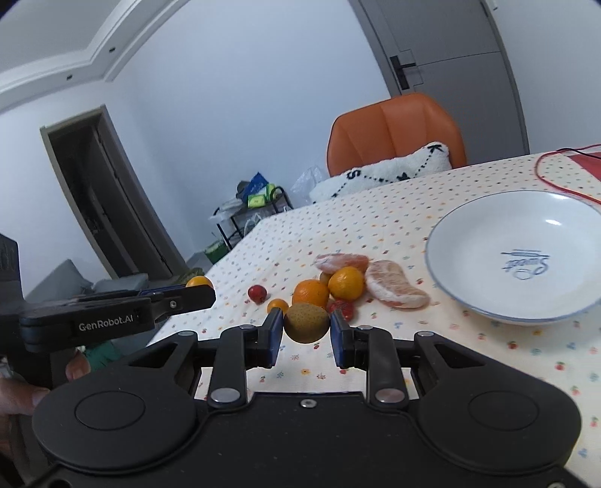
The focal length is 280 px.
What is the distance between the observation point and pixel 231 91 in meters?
1.854

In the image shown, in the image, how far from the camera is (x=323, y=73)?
1618 mm

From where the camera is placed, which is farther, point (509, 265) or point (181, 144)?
point (181, 144)

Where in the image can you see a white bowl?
(470,300)

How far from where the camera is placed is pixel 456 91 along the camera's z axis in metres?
1.401

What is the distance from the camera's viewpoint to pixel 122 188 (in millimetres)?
2452

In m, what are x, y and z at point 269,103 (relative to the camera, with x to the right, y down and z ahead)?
(-0.281, -1.052, 1.836)

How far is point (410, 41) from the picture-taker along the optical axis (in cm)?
131.7

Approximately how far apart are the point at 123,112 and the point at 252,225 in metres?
1.941

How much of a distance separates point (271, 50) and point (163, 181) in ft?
5.476

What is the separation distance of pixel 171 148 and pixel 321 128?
144.2 cm

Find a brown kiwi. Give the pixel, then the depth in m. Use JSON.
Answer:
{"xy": [306, 324], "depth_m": 0.130}

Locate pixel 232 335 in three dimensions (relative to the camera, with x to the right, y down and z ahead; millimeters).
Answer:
(-25, 29, 88)

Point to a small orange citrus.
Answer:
[278,305]

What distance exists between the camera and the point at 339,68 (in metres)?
1.570

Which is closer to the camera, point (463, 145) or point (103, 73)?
point (463, 145)

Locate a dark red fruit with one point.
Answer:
[343,308]

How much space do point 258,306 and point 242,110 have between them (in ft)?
6.496

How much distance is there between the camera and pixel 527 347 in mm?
153

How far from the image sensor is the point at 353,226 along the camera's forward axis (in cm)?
45.8

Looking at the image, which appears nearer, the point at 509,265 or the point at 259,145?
the point at 509,265
